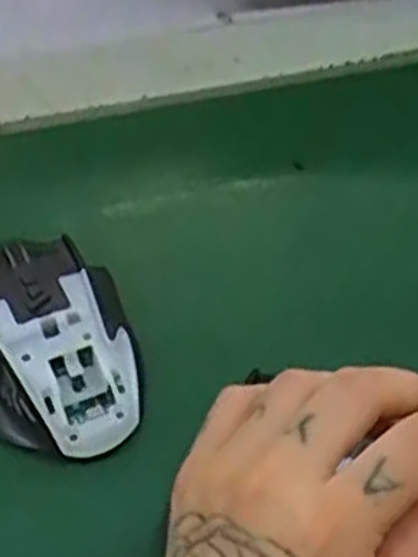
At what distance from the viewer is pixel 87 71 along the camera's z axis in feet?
1.844

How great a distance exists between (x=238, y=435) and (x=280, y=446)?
0.76 inches

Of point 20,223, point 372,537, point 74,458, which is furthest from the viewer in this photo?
point 20,223

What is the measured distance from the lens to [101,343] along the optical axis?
41.5cm

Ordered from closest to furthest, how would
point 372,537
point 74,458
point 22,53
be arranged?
point 372,537, point 74,458, point 22,53

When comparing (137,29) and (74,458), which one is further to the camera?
(137,29)

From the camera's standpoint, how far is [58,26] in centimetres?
58.0

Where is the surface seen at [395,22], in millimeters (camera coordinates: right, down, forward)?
(114, -155, 603)

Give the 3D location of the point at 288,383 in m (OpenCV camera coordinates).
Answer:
(0.026, 0.034, 0.303)

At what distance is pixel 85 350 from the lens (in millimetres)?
412

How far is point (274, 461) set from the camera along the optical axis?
0.906ft

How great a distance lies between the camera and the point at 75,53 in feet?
1.865

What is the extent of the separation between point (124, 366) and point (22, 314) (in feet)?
0.166

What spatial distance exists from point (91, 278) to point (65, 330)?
2.9 centimetres

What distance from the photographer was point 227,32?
0.582m

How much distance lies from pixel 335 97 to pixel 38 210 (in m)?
0.251

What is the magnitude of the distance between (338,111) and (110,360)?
0.335m

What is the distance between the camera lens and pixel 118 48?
574mm

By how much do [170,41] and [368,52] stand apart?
118 mm

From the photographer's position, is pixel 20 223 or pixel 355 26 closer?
pixel 355 26

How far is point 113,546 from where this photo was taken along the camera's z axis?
0.387 m

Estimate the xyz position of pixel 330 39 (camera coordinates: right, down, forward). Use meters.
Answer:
(0.073, -0.142, 0.588)

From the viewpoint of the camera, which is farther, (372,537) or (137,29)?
(137,29)
